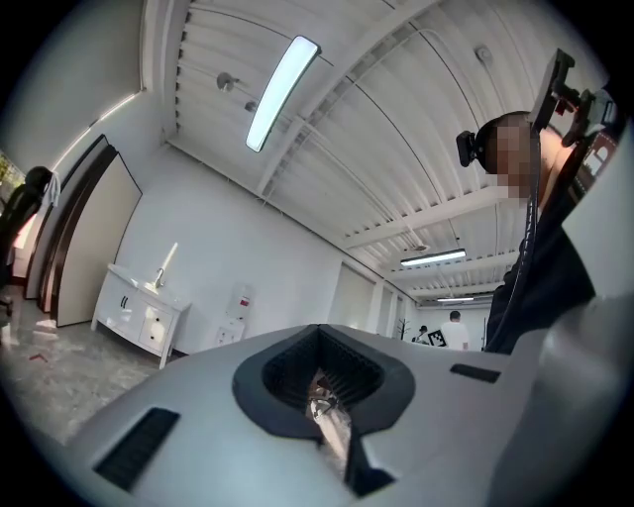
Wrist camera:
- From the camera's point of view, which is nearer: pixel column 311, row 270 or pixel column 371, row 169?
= pixel column 371, row 169
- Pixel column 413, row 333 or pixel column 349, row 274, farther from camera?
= pixel column 413, row 333
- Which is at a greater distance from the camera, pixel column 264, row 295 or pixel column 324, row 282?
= pixel column 324, row 282
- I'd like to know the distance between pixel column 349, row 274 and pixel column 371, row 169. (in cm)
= 254
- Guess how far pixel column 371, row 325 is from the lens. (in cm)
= 374
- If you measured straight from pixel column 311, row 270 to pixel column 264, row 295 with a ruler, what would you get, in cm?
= 101
